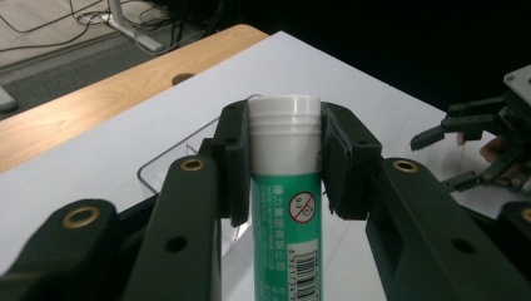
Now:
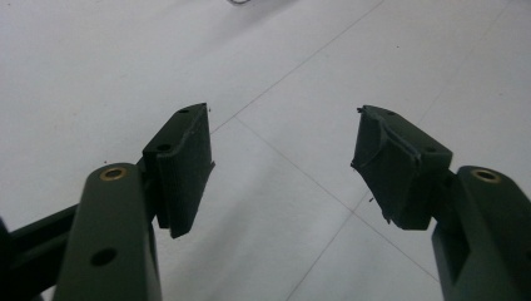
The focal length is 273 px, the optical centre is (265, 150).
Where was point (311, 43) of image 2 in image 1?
out of view
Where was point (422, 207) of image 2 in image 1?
on the gripper
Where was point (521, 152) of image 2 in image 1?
out of view
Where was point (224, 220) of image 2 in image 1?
out of view
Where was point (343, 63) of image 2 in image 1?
out of view
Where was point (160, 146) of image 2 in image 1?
on the gripper
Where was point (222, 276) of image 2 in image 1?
out of view
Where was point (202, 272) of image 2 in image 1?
out of view
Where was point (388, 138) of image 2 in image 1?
on the gripper
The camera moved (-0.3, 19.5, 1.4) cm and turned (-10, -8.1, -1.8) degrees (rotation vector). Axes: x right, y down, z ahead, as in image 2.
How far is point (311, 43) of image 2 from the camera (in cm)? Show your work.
Same point in image 1: out of view, so can't triangulate
Depth ~ 22.0 cm
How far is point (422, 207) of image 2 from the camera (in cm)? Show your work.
Same point in image 1: it moves with the camera, so can't triangulate
Depth ~ 8.3 cm
